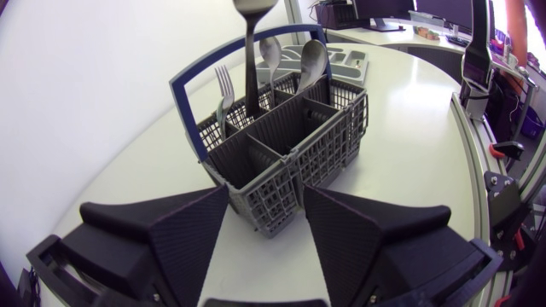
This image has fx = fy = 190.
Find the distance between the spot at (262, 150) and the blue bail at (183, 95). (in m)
About 0.103 m

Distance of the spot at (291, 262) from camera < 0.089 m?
No

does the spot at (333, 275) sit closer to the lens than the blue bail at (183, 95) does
Yes

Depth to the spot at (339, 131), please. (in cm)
About 22.3 cm

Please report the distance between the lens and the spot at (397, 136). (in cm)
About 30.7 cm

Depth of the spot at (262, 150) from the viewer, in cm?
About 21.5 cm

